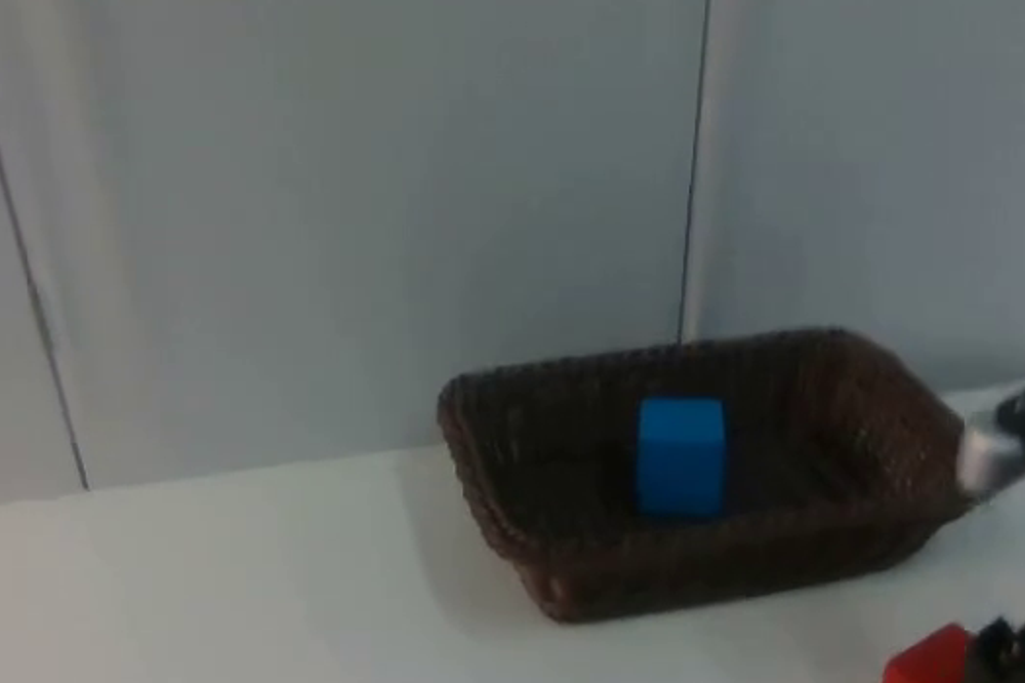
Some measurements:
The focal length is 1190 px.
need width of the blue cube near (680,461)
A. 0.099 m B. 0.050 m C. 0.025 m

B. 0.050 m

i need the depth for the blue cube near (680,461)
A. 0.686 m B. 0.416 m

A. 0.686 m

